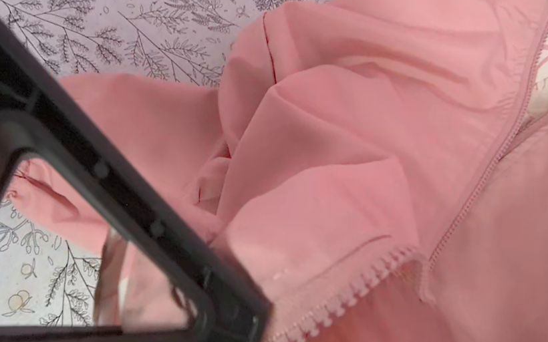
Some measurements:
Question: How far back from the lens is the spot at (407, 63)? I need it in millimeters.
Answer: 359 millimeters

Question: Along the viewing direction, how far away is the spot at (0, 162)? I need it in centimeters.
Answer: 7.0 centimeters

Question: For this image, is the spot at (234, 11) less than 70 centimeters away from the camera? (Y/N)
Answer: Y

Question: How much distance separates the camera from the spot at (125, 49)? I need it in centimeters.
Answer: 37.1 centimeters

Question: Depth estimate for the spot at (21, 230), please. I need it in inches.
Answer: 11.9 inches

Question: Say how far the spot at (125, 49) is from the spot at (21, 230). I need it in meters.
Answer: 0.160 meters

